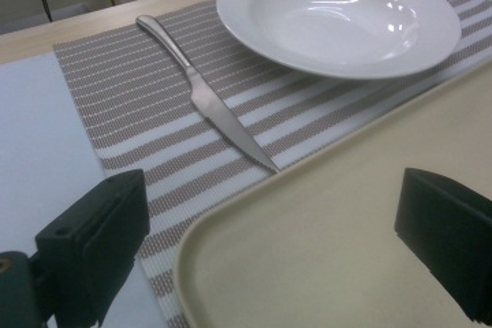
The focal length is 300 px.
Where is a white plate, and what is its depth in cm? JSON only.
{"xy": [349, 38], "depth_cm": 28.1}
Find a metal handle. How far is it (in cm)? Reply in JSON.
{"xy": [148, 22], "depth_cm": 29.5}
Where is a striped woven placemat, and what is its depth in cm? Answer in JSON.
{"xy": [298, 110], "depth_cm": 23.1}
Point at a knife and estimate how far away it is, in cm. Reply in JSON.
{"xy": [212, 107], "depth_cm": 22.8}
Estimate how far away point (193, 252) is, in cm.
15.7
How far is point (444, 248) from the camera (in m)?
0.076
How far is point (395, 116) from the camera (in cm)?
21.2
